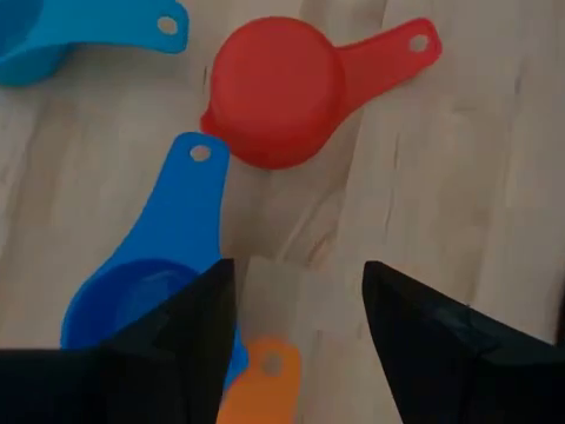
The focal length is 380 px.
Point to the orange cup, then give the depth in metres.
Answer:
[260, 379], 0.205 metres

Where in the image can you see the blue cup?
[147, 293]

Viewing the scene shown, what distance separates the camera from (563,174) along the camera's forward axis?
238 mm

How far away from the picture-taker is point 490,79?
23.7cm

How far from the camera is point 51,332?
198 millimetres

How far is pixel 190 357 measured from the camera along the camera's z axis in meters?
0.06

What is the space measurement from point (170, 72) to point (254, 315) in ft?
0.48

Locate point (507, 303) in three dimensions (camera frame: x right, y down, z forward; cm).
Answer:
(13.4, 5.4, 22.8)

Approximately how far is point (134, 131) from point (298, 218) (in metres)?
0.10

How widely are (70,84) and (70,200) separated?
66mm

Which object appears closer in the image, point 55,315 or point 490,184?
point 55,315

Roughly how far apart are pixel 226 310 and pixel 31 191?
175mm

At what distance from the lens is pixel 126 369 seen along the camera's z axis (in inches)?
1.54

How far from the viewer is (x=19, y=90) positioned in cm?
20.8

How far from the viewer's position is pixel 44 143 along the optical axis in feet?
0.68

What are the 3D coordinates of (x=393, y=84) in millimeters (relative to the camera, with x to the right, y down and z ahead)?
(65, -75, 226)

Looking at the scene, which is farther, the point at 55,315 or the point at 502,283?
the point at 502,283

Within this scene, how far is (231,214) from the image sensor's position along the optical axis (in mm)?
213

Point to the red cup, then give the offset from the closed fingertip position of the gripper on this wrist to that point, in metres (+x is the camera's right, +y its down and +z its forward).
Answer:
(276, 91), offset (-0.010, -0.077, 0.069)
